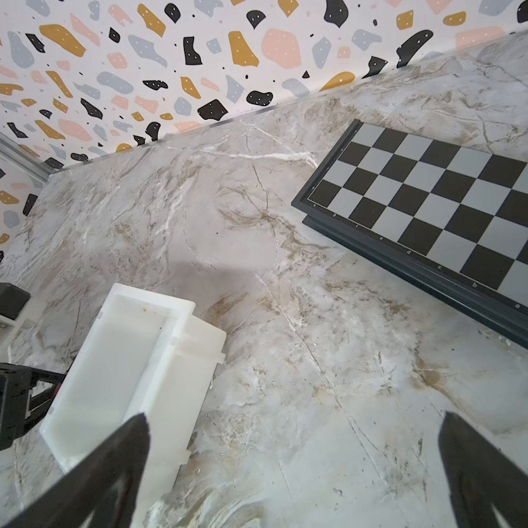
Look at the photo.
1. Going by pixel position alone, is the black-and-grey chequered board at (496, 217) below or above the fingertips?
The black-and-grey chequered board at (496, 217) appears above the fingertips in the picture.
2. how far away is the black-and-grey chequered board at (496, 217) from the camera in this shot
The distance between the lens and the black-and-grey chequered board at (496, 217) is 0.238 m.
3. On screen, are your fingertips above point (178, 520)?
Yes.
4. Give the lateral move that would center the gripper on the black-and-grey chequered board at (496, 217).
Compared with the fingertips, the black-and-grey chequered board at (496, 217) sits off to the side by 0.160 m to the right.
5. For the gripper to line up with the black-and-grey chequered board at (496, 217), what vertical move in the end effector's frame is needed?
To bring the jaws onto the black-and-grey chequered board at (496, 217) vertically in the wrist view, the gripper should travel 0.012 m up.
